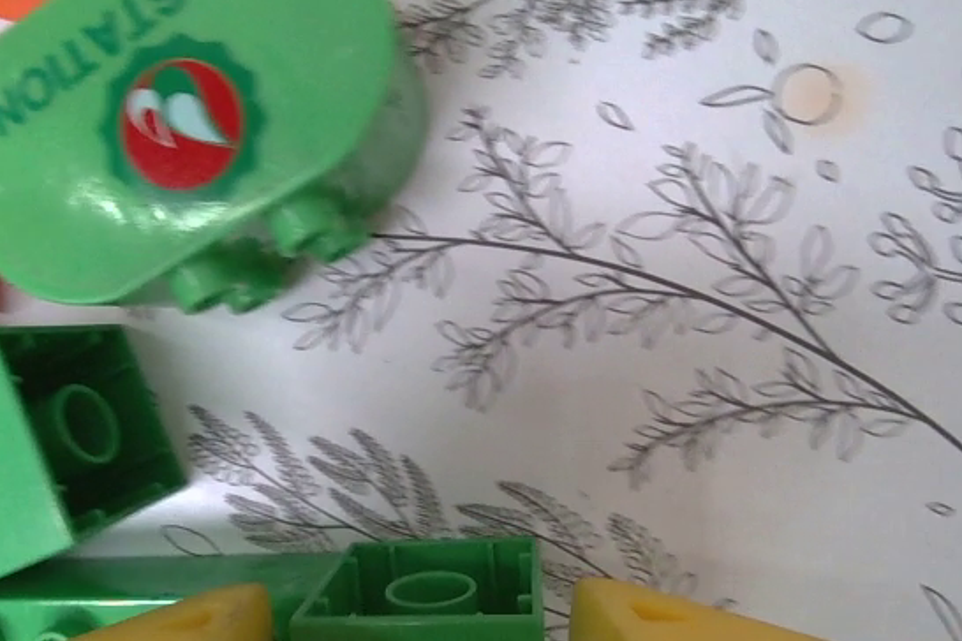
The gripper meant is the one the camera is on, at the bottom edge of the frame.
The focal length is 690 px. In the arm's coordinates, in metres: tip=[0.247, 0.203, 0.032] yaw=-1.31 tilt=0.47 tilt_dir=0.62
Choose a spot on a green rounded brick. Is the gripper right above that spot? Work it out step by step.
Green rounded brick: pixel (409, 626)
Going straight down, the gripper lands at: (422, 613)
Gap right in the image ≈ 0.001 m
Gap up in the image ≈ 0.003 m
Image right, in the arm's axes = (cos(yaw), sin(yaw)) = (cos(-1.31), sin(-1.31)) = (0.258, -0.966)
Image up, in the arm's axes = (-sin(yaw), cos(yaw)) = (0.966, 0.258)
Move = gap right × image right + gap up × image up = 0.001 × (0.258, -0.966) + 0.003 × (0.966, 0.258) = (0.003, 0.000) m
Target = tip + move = (0.247, 0.203) + (0.003, 0.000) = (0.250, 0.203) m
Length of the move = √(0.003² + 0.000²) = 0.003 m
Lined up (within 0.02 m)? 0.003 < 0.02, so yes
